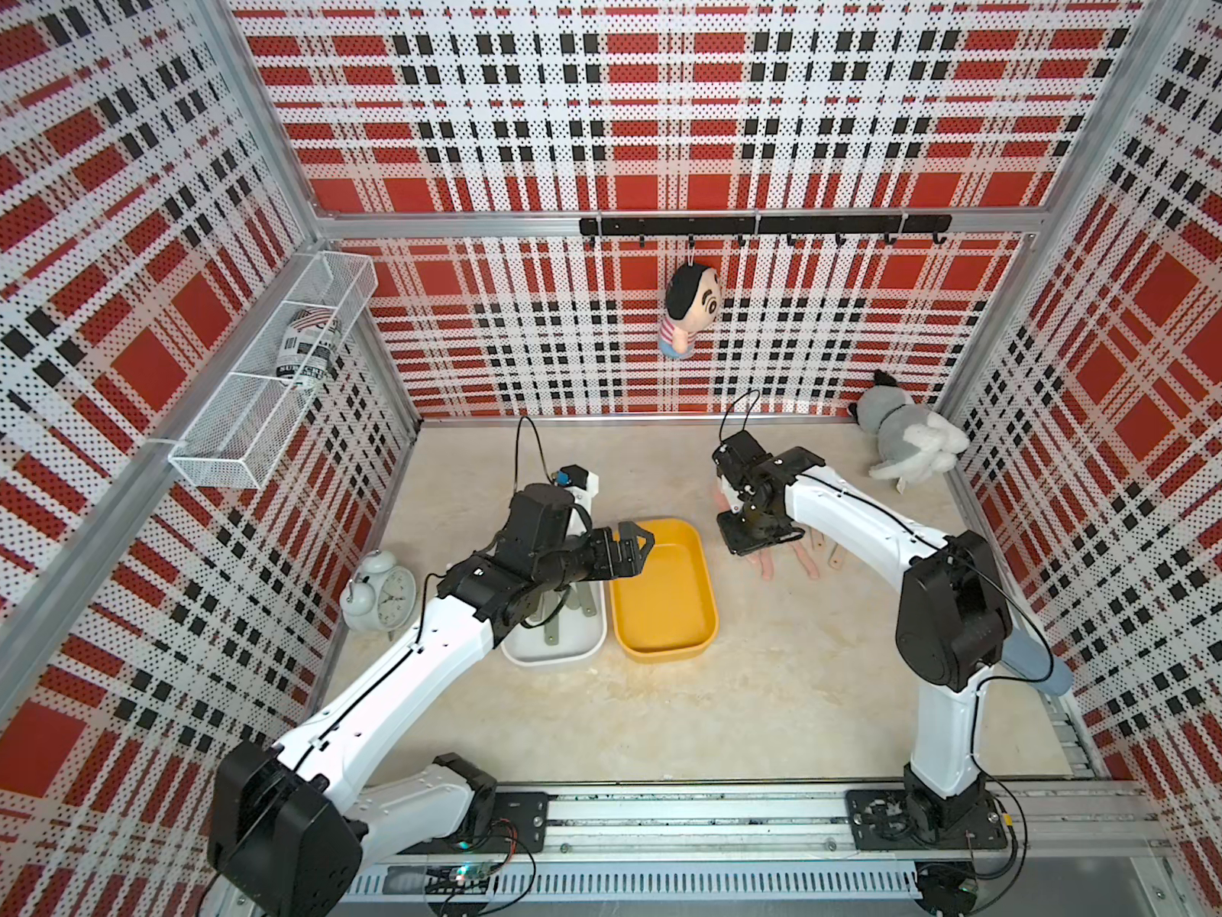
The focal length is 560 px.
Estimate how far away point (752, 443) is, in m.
0.763
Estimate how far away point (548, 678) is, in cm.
87.9
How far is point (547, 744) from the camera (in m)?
0.826
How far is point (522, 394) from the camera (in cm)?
124.6
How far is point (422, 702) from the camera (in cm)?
48.1
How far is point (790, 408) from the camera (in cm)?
128.2
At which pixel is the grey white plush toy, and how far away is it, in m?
(916, 443), 1.039 m
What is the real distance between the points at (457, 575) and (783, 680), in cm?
55.9
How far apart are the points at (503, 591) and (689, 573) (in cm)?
49.7
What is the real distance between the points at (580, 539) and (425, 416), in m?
0.754
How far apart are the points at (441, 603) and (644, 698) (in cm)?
43.9
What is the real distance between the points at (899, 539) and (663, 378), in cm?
76.5
